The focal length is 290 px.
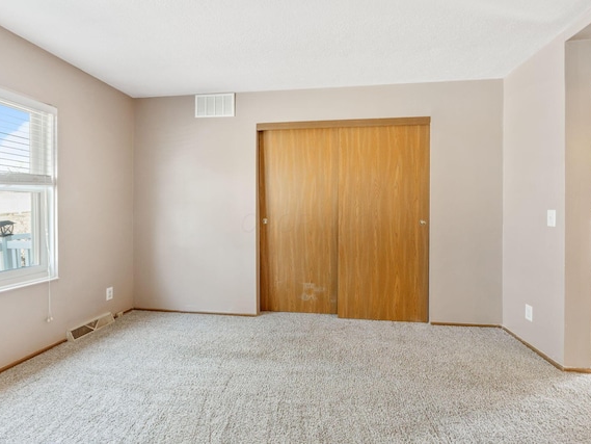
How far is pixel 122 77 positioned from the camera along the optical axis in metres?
2.84

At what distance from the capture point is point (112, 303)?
3138 mm

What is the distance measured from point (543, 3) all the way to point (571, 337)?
2214 mm

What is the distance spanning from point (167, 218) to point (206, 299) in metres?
1.01

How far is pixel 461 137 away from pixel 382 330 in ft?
6.62

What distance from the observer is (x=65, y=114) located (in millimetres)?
2598

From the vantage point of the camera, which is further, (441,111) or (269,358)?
(441,111)

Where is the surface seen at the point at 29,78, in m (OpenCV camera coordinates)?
(-2.03, -1.10, 2.30)

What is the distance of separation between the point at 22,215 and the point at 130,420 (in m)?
1.83

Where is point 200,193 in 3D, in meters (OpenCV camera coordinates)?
(-1.04, -0.31, 3.26)

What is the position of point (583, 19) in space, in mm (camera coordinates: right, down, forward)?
(1871, -1317, 1819)

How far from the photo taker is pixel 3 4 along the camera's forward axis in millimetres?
1864

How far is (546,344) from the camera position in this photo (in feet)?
7.05

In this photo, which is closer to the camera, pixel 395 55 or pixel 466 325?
pixel 395 55

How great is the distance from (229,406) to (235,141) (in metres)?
2.45

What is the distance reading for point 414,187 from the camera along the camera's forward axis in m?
2.91

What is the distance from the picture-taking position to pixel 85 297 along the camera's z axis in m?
2.81

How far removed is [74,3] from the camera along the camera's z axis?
183 cm

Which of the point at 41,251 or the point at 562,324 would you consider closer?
the point at 562,324

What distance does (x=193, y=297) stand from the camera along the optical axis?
3.30m

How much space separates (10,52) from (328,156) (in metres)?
2.64
